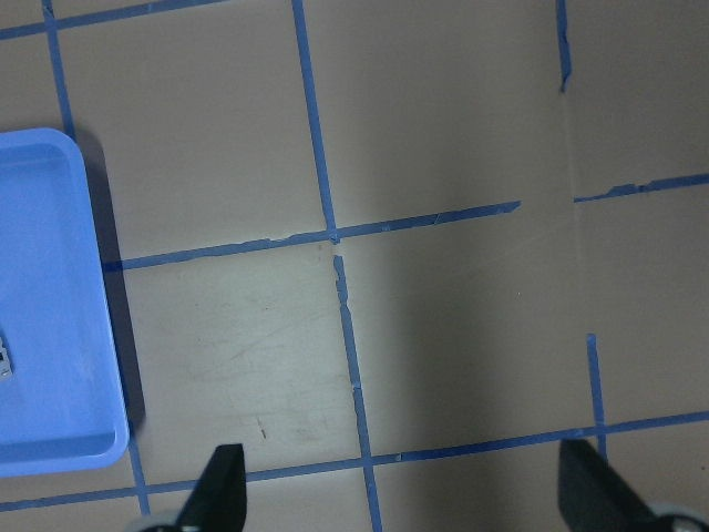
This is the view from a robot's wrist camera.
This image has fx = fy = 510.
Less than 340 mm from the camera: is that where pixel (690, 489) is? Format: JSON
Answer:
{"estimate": false}
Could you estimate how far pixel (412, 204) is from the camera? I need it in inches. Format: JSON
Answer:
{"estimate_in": 20}
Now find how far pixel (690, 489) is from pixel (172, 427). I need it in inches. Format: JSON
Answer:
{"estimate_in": 21}
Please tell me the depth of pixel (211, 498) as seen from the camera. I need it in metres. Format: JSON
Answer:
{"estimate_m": 0.12}
